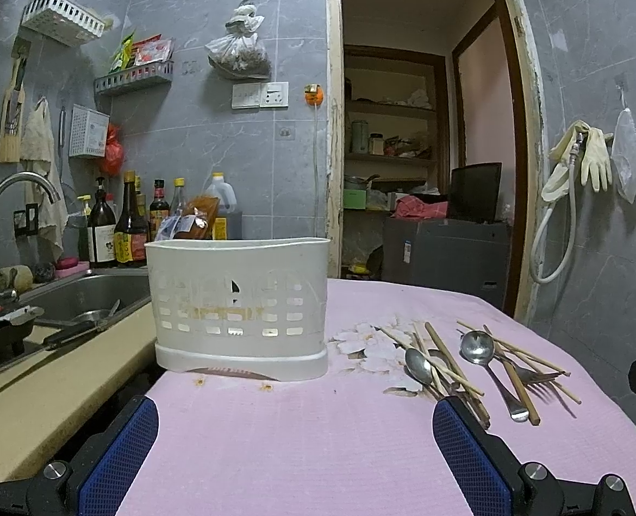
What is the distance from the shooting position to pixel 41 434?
0.526ft

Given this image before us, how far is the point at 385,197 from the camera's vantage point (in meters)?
2.214

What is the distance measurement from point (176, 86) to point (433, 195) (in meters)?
1.673

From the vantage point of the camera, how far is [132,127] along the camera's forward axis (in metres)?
0.951

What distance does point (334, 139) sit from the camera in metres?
0.974

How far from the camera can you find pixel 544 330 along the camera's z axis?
1012 millimetres

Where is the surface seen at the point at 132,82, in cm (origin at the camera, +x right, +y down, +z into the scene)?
(-56.7, -58.6, 84.0)

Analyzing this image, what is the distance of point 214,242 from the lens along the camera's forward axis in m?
0.356

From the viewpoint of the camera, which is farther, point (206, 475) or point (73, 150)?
point (73, 150)

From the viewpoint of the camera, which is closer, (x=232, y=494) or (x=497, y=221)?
(x=232, y=494)

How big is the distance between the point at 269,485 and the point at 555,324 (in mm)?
1212

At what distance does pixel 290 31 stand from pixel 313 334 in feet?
3.321

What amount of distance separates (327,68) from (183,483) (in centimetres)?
107.3

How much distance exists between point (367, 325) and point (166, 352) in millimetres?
268

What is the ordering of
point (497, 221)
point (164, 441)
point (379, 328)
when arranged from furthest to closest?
point (497, 221) → point (379, 328) → point (164, 441)

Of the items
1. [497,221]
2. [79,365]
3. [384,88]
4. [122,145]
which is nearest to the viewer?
[79,365]

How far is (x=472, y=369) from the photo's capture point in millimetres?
332

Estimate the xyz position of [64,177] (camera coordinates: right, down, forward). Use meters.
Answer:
(-0.723, -0.267, 0.750)

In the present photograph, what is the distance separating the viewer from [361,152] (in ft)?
7.258

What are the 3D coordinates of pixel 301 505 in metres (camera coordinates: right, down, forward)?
(-0.007, 0.137, 0.148)

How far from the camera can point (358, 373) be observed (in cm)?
31.4

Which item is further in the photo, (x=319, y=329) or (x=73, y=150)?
(x=73, y=150)

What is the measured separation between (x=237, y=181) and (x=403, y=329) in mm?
727
